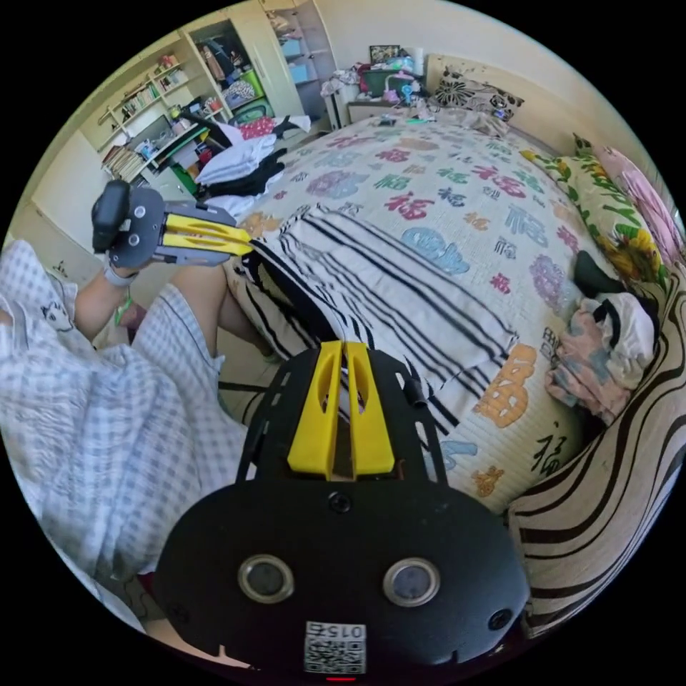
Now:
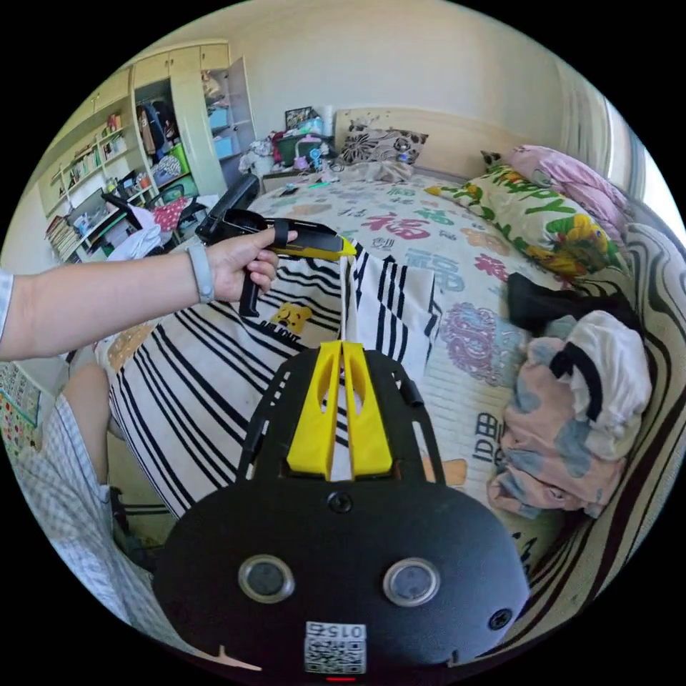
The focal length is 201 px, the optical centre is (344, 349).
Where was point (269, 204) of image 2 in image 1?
[371, 131]
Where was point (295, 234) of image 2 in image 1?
moved
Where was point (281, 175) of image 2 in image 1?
[369, 104]
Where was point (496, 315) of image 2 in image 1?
[565, 273]
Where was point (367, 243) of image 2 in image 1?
[479, 188]
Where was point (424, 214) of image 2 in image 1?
[520, 176]
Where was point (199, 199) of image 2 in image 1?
[291, 119]
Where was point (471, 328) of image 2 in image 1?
[548, 274]
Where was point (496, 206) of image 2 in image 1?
[581, 190]
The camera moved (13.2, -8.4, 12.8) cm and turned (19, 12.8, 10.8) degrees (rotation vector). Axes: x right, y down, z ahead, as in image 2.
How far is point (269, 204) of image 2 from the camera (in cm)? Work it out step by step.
Same point in image 1: (371, 131)
Lens distortion: too large to triangulate
Depth ≈ 71.6 cm
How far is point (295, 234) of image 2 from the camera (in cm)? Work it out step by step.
Same point in image 1: it moved, so can't triangulate
Depth ≈ 20.9 cm
